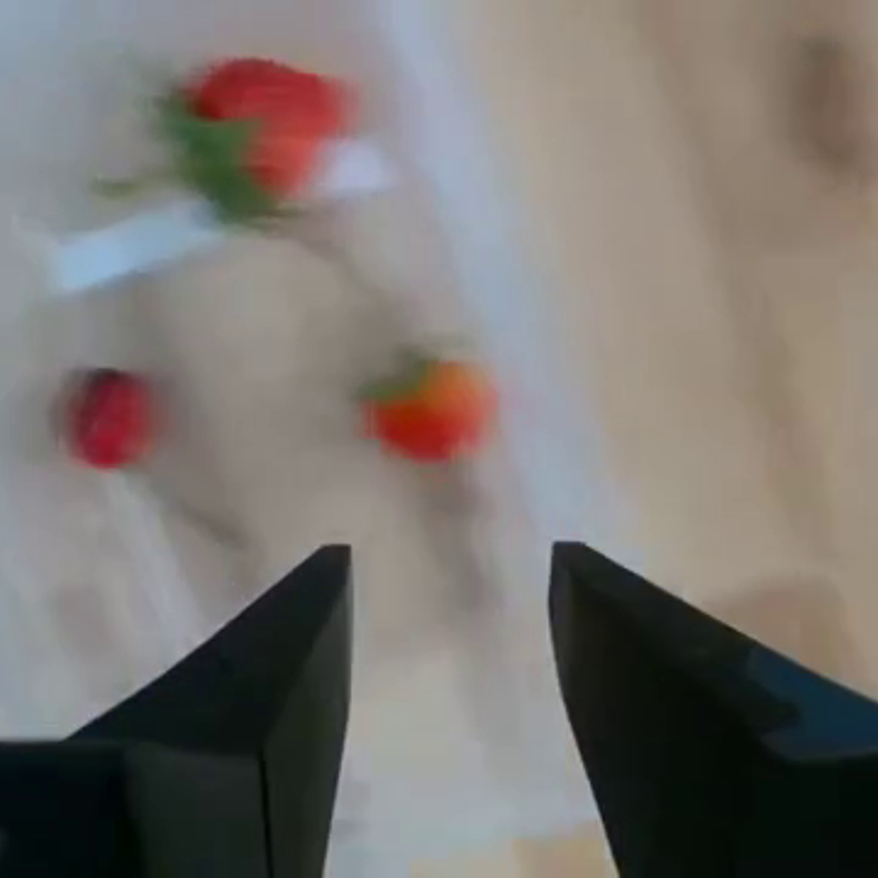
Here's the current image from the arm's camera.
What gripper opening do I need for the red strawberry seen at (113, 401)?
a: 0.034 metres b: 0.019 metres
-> b
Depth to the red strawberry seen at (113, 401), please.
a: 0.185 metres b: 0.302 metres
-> a
